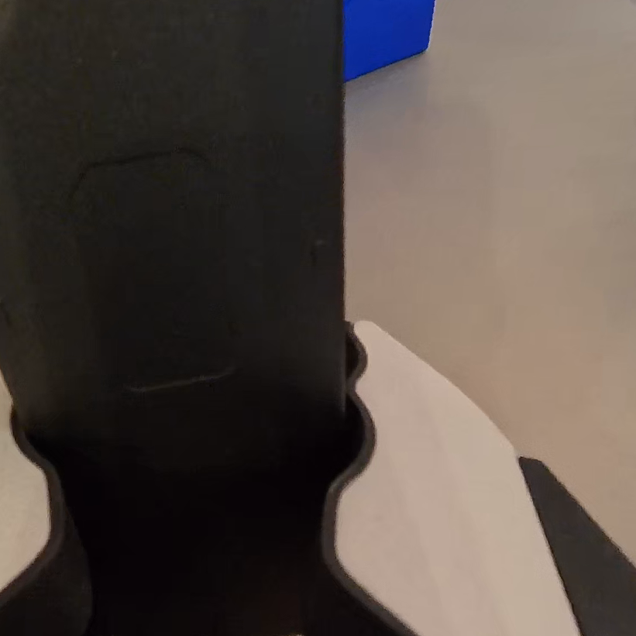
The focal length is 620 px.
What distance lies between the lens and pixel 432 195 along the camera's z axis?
347 mm

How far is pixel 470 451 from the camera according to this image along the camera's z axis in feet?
0.310

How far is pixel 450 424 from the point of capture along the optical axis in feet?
0.326

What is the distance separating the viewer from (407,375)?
11.0 centimetres

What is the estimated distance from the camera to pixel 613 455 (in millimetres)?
248

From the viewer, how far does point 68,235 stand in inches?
2.67
